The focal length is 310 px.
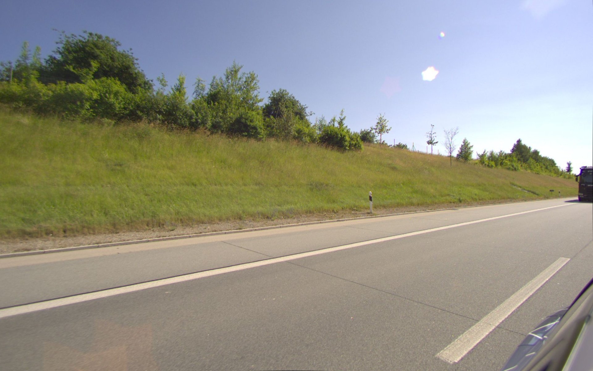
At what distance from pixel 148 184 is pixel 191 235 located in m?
4.20

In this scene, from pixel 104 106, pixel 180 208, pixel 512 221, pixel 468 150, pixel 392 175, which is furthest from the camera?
pixel 468 150

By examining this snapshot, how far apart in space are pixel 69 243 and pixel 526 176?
6998cm

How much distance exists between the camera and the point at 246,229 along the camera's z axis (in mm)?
10390

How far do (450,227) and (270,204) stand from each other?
7190mm

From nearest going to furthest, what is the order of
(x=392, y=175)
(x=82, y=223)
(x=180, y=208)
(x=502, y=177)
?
(x=82, y=223), (x=180, y=208), (x=392, y=175), (x=502, y=177)

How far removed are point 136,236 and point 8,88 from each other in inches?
473

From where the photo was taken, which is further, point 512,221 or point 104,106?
point 104,106

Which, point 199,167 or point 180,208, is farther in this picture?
point 199,167

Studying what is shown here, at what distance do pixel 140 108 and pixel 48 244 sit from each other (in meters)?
11.4

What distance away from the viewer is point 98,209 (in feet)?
31.1

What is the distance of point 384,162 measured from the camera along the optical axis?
29.2 metres

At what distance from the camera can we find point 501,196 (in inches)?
1253

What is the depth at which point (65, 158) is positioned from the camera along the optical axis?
11659mm

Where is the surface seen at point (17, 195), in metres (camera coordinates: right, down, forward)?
(-8.07, 0.38, 8.99)

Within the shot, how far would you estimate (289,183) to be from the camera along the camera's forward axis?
16960 millimetres

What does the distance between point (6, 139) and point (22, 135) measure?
2.00 feet

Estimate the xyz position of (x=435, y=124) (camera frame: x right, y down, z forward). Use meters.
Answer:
(23.36, -8.98, 49.99)

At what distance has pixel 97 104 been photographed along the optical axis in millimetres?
16005

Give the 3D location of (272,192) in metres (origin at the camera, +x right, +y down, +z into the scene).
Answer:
(-0.96, 0.51, 15.11)

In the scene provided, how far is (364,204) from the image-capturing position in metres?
17.2

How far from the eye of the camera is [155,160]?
14.4m

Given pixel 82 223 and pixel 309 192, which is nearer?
pixel 82 223
